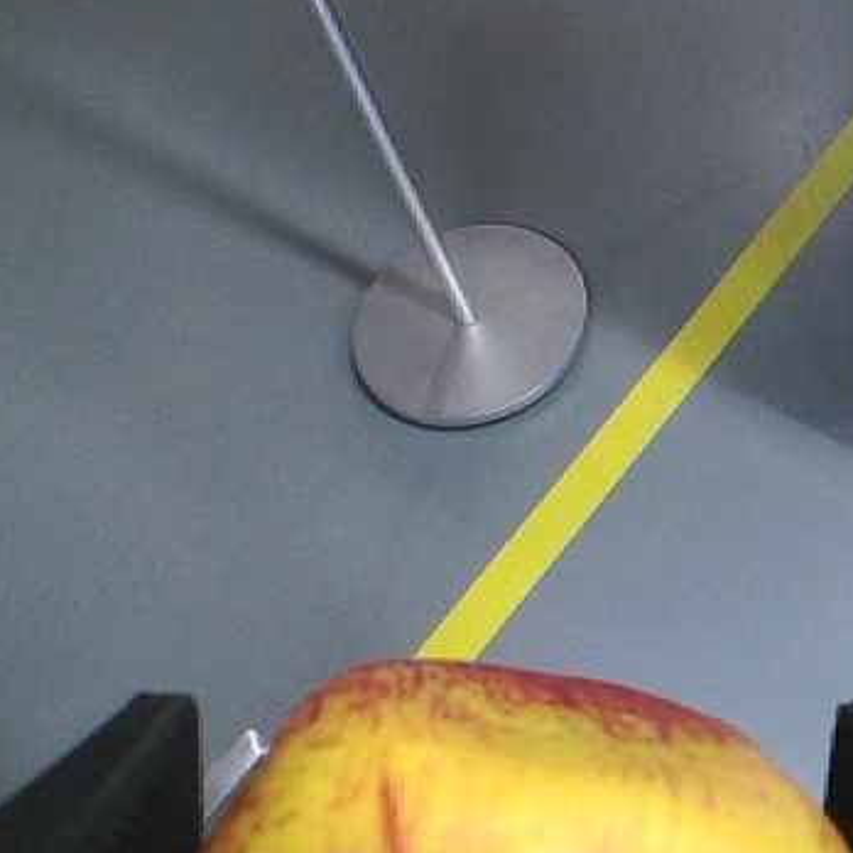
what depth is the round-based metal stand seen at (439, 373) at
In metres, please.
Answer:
The depth is 1.44 meters.
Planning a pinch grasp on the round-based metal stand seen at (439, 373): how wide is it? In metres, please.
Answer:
Approximately 0.29 meters.
